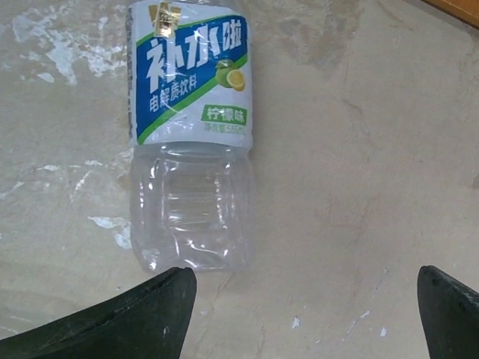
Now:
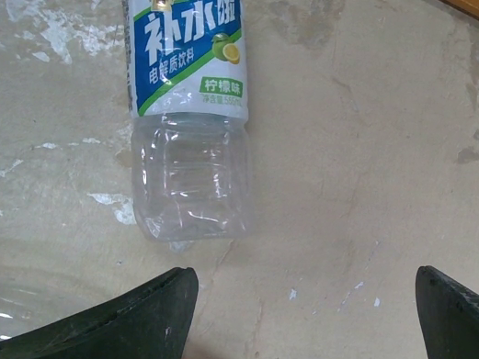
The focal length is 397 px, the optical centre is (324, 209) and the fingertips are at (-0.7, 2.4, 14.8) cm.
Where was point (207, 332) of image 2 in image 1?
out of view
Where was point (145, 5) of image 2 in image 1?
[148, 31]
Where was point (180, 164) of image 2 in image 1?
[180, 194]
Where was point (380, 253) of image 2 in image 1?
[388, 282]
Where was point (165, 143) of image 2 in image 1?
[164, 174]
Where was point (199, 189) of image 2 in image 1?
[198, 220]
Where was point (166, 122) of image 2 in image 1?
[166, 151]
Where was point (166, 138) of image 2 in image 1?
[165, 168]
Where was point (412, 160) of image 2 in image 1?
[424, 185]
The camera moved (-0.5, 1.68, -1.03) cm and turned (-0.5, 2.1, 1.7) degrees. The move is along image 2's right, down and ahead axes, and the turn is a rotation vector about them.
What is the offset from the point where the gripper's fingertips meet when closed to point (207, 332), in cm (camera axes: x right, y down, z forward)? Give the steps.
Match in image 1: out of view, so can't triangulate
Estimated depth ≈ 27.1 cm
Right of the camera = (x − centre x) × depth / focal length = (207 − 324) × 27.1 / 397 = -8.0 cm
Down from the camera = (y − centre y) × depth / focal length = (332 − 209) × 27.1 / 397 = 8.4 cm
Offset = (right, down, depth) − fingertips = (-8.0, 8.4, 27.1) − (-0.7, 2.4, 14.8) = (-7.3, 6.0, 12.3) cm
Would closing now pinch that exact spot? no
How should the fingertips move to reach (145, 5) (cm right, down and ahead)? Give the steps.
Match in image 1: (148, 31)
Lens distortion: small
With the camera's turn undone = (148, 31) rotated by (0.5, -2.1, -1.7) degrees = (124, 29)
Parallax in y = 29 − 5 = 24 px
Pixels from centre = 29 − 209 = -180 px
Depth = (focal length × move down − pixels from centre × move ahead) / parallax = (397 × 1.68 − (-180) × (-1.03)) / 24 = (666.96 − 185.4) / 24 = 481.56 / 24 = 20.1 cm
Right of the camera ≈ -9.2 cm
Down from the camera ≈ -10.5 cm
Offset = (right, down, depth) − fingertips = (-9.2, -10.5, 20.1) − (-0.7, 2.4, 14.8) = (-8.5, -12.9, 5.3) cm
Would closing now pinch that exact spot? no
